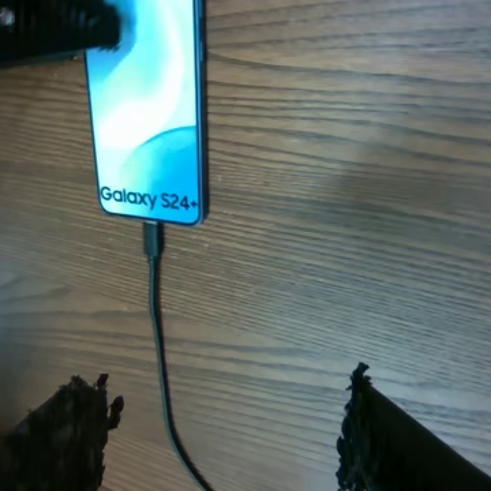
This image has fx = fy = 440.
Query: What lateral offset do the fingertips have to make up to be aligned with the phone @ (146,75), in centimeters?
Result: left: 4.6
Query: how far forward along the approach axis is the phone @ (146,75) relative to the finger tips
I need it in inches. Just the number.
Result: 7.3
